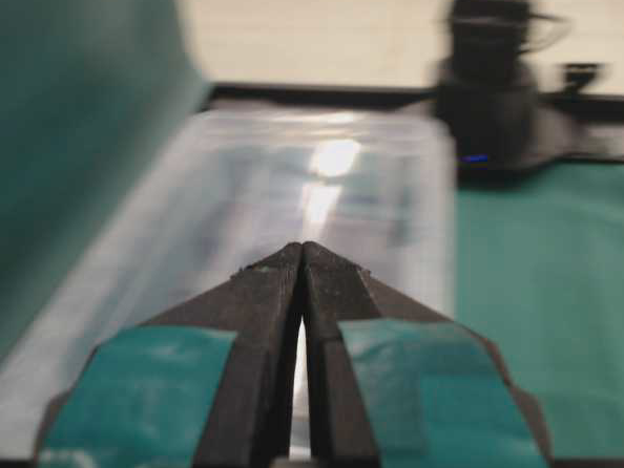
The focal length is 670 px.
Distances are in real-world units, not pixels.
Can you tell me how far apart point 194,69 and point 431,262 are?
608mm

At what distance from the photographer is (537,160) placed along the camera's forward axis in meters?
0.742

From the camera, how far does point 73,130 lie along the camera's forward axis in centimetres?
62.0

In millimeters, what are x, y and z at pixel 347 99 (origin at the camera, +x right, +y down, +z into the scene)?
(50, -192, 954)

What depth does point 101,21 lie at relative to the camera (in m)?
0.664

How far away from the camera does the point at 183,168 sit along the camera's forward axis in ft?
1.565

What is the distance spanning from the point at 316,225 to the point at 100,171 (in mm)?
288

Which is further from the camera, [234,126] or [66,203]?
[66,203]

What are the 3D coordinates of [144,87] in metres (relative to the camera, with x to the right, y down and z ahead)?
(-0.190, -0.166, 0.751)

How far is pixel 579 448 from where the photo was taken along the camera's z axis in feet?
1.475

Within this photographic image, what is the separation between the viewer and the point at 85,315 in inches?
13.77

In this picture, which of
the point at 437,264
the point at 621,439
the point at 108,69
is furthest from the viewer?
the point at 108,69

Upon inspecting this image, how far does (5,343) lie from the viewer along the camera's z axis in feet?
1.721

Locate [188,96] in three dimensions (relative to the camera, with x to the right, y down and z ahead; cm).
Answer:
(-16.0, -18.0, 86.4)

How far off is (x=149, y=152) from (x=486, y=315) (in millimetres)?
418

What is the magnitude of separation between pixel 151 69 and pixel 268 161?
0.324 metres

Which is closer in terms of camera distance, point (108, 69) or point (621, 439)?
point (621, 439)

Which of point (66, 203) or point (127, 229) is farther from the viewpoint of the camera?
point (66, 203)

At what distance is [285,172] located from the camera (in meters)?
0.519

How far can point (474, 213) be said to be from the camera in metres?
0.698

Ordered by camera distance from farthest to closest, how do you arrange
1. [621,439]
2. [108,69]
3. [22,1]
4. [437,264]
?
1. [108,69]
2. [22,1]
3. [621,439]
4. [437,264]

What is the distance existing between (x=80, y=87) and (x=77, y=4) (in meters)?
0.078

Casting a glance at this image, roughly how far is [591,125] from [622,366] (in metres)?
0.410
